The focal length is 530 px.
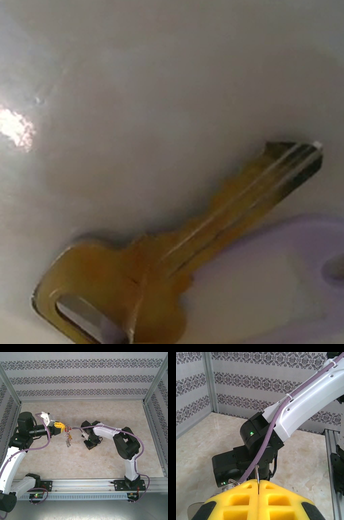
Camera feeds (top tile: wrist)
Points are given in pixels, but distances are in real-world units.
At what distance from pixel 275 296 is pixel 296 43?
0.138 feet

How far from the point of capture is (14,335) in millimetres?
98

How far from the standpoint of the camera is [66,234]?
0.283ft

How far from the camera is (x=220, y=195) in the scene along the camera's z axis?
0.08 m

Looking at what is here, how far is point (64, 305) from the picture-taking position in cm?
8.8

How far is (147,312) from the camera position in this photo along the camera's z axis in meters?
0.09

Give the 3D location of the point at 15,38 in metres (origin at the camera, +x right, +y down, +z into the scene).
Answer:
(-0.021, -0.018, 0.071)

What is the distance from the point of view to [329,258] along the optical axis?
8.6cm

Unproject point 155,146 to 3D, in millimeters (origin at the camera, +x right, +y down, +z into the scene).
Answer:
(-3, -4, 78)

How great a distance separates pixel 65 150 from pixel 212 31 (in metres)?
0.03

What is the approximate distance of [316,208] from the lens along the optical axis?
0.271 ft

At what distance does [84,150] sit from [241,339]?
0.04 m

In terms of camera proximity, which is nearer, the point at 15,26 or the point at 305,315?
the point at 15,26

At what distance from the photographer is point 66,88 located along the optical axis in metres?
0.07

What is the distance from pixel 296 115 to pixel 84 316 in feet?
0.15

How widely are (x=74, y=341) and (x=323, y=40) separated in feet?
0.21

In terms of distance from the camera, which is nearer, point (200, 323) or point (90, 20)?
point (90, 20)

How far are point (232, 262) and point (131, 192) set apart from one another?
0.067 ft

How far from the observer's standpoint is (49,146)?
7.9cm

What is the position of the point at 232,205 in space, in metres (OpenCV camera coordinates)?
(0.009, 0.005, 0.081)
